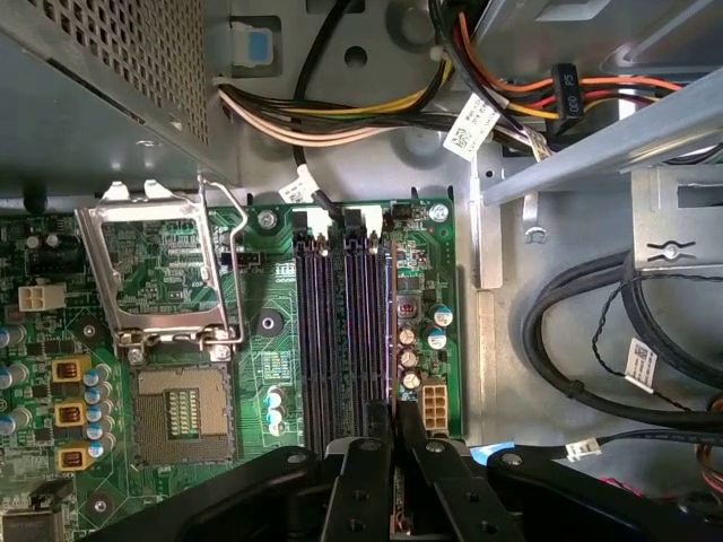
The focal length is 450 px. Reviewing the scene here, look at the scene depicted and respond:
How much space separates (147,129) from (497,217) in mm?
140

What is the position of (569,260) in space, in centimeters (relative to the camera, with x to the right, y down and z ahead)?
(9.5, -0.7, 20.4)

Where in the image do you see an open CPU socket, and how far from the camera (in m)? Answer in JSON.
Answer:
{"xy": [181, 413], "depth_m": 0.186}

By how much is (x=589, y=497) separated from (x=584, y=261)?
13.9cm

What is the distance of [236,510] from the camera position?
87mm

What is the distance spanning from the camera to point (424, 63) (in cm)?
19.6

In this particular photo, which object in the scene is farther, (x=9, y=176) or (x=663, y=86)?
(x=663, y=86)

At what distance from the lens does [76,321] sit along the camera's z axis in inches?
7.25

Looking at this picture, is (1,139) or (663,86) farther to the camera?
(663,86)

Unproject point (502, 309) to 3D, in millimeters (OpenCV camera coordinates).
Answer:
(64, 15, 204)

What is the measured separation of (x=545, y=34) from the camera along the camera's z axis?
0.472ft

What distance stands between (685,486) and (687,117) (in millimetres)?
201

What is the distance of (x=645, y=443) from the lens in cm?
20.2

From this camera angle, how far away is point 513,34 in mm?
143

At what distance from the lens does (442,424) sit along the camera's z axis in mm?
182

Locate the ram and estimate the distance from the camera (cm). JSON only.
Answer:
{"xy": [391, 338], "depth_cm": 17.9}

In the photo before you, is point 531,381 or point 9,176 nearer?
point 9,176

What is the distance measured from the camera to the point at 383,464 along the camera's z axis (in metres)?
0.106

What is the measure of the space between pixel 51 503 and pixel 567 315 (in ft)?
0.787
